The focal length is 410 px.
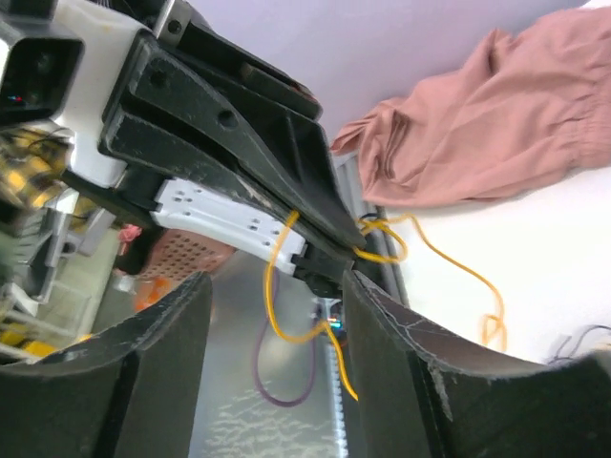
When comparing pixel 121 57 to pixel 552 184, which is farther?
pixel 552 184

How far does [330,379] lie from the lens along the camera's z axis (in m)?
0.583

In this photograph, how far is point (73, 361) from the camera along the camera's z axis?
0.216ft

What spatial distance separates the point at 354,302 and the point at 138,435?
74 mm

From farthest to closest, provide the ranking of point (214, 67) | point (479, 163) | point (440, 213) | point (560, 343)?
point (440, 213)
point (479, 163)
point (560, 343)
point (214, 67)

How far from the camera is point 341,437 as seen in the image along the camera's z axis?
0.523m

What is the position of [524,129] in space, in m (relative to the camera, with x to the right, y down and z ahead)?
(0.264, -0.121, 0.515)

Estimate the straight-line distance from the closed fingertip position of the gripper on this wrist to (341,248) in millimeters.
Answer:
51

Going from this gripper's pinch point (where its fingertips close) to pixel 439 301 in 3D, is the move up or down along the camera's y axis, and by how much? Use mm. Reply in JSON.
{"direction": "down", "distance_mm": 75}

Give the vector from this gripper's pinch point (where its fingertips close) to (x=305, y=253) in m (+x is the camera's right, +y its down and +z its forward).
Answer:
(0.011, 0.013, 0.365)

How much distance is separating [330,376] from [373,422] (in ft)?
1.656

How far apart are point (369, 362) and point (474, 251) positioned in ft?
1.524

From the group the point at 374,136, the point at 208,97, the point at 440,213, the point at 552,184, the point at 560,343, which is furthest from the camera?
the point at 374,136

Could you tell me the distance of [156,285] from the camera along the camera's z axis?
818 millimetres

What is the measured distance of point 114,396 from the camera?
6.3cm

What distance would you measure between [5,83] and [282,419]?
58.0 cm

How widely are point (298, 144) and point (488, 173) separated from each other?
37.8 cm

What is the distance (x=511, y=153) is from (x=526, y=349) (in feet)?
0.774

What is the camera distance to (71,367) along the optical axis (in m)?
0.061

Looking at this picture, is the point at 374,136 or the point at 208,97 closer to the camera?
the point at 208,97

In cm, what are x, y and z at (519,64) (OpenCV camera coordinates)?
(26.2, -20.2, 52.0)

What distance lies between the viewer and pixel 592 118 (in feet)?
1.587

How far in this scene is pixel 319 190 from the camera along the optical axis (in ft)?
0.662

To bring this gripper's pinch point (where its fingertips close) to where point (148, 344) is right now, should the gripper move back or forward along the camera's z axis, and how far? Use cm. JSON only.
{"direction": "back", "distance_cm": 6.9}

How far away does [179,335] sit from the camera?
0.332 ft

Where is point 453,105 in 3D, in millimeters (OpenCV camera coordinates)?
(212, -178, 605)
